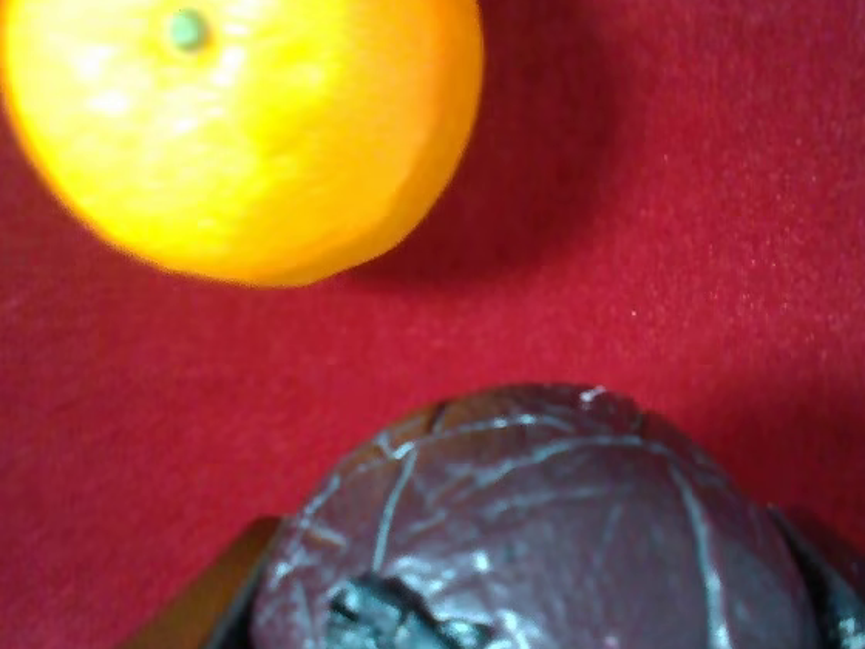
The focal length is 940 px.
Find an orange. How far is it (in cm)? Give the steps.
Position in the image: (240, 116)
Endpoints: (13, 127), (471, 127)
Size in the image = 471 - 13 = 458 px
Actual size ≈ 6.9 cm
Distance = focal length · actual size / size in the image = 940 · 6.9 / 458 = 14.2 cm
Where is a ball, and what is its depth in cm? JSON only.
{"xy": [541, 557], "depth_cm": 7.8}
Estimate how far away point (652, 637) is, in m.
0.076
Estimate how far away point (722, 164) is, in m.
0.199
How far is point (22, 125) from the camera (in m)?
0.141
